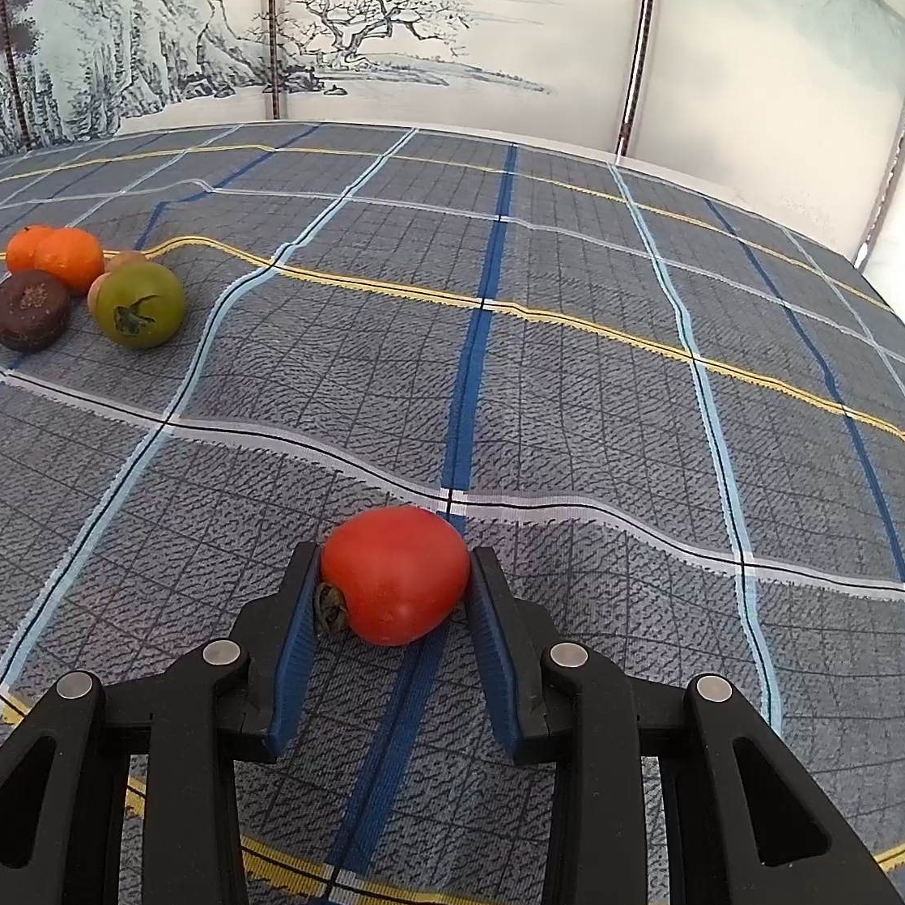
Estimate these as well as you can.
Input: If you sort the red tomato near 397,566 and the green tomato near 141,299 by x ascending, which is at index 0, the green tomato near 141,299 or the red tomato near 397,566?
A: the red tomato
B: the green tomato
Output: B: the green tomato
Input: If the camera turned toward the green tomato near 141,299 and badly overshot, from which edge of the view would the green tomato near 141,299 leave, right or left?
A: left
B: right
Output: B: right
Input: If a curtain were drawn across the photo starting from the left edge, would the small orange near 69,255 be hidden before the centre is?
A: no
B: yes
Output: B: yes
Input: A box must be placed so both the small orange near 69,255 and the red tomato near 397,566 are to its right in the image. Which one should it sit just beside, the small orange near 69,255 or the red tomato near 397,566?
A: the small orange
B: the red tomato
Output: A: the small orange
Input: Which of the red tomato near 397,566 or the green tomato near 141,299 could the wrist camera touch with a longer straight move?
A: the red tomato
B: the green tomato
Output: B: the green tomato
